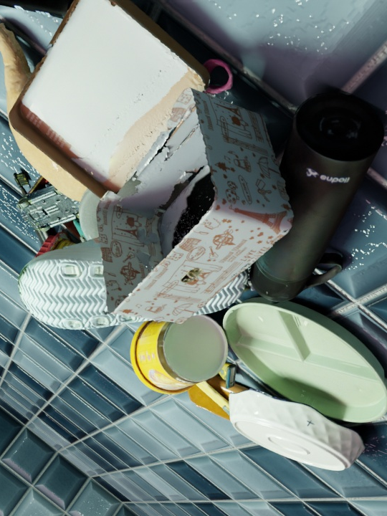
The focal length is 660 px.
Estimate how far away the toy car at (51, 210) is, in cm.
88.2
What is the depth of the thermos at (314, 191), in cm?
59.7
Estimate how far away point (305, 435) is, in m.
0.935
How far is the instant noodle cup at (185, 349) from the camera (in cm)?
91.8
